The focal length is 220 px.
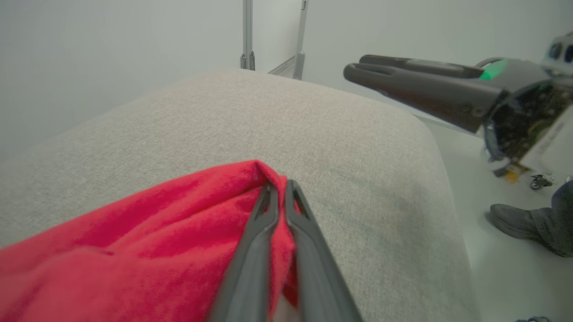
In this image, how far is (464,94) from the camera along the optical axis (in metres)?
0.093
